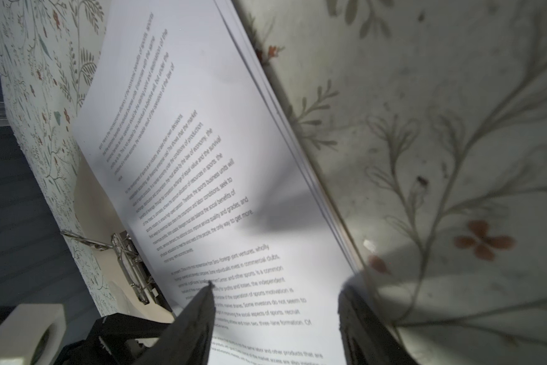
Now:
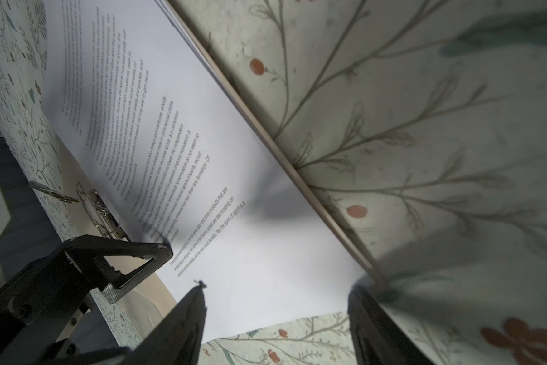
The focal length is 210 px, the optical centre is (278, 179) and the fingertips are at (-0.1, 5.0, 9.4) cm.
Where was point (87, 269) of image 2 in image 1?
[116, 351]
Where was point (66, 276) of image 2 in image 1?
[100, 360]
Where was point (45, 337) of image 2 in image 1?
out of view
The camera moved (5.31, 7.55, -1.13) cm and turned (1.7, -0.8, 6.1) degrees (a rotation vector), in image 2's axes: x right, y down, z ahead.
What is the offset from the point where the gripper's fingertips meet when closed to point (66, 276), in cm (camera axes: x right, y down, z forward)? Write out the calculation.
Match in image 1: (100, 360)
Lens distortion: small
Without the rotation = (100, 360) rotated by (-1.7, 0.8, -6.1) degrees = (121, 387)
Shift in y = 387 − 276 = 111 px
Pixels from centre = 387 − 179 = 208 px
Depth = (focal length × move down − pixels from centre × move ahead) / shift = (210 × 7.55 − 208 × (-1.13)) / 111 = (1585.5 − (-235.04)) / 111 = 1820.54 / 111 = 16.4 cm
Right of the camera ≈ -16.6 cm
Down from the camera ≈ 7.1 cm
Offset = (right, down, depth) − fingertips = (-16.6, 7.1, 16.4) − (-0.1, 5.0, 9.4) = (-16.5, 2.1, 7.0) cm
Between the fingers? no
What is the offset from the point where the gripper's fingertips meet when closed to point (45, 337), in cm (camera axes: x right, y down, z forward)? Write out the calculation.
Match in image 1: out of view, so can't triangulate
Depth ≈ 14.8 cm
Right of the camera ≈ -16.5 cm
Down from the camera ≈ 10.5 cm
Offset = (right, down, depth) − fingertips = (-16.5, 10.5, 14.8) − (-0.1, 5.0, 9.4) = (-16.4, 5.5, 5.4) cm
Between the fingers? no
